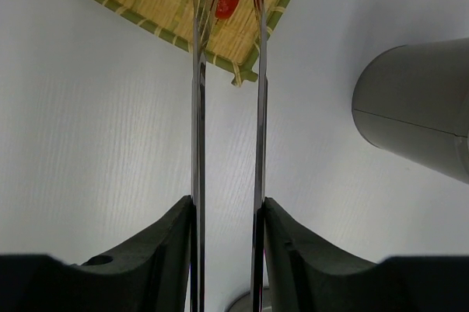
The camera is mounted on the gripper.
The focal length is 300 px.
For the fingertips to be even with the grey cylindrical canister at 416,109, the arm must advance 3.5 inches.
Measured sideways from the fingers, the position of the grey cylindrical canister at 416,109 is 5.2 inches right.
